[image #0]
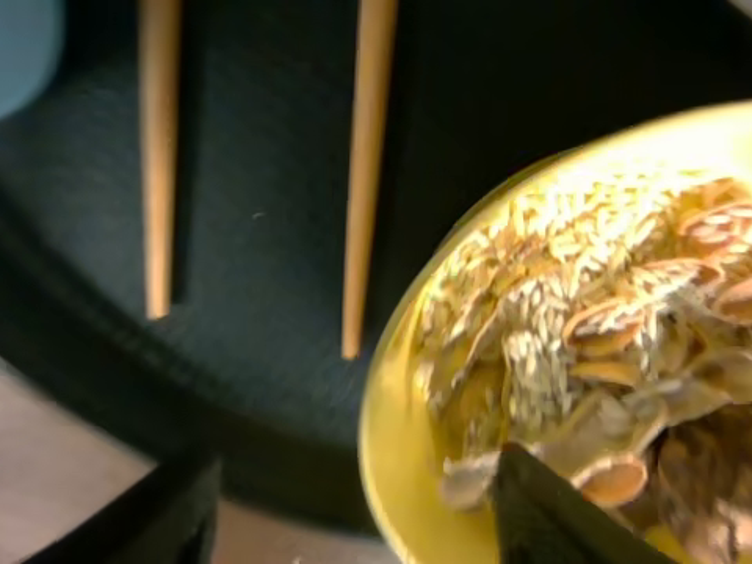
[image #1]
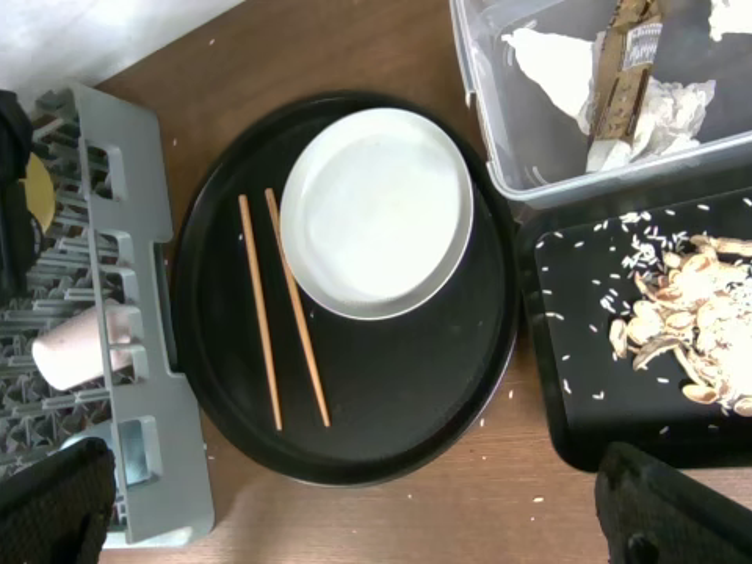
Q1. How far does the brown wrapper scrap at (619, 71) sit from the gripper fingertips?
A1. Roughly 36.6 centimeters.

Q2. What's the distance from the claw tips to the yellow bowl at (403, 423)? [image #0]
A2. Approximately 2.2 centimeters.

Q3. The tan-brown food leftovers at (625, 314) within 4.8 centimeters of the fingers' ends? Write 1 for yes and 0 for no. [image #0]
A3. 0

